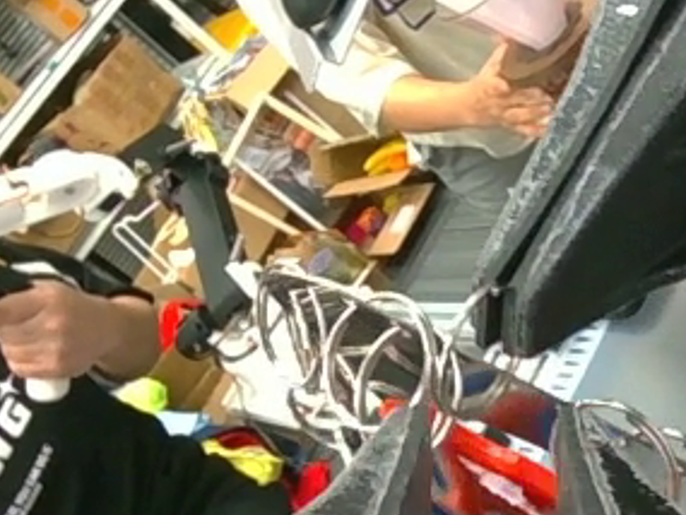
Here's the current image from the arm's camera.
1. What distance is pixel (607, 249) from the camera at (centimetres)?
15.6 cm
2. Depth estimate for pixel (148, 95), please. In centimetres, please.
365.4 cm
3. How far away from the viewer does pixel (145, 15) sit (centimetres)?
386.2 cm
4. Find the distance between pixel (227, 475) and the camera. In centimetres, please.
111.7 cm
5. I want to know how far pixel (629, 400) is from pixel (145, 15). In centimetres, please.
340.8 cm
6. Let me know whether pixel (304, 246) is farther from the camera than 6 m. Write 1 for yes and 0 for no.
0
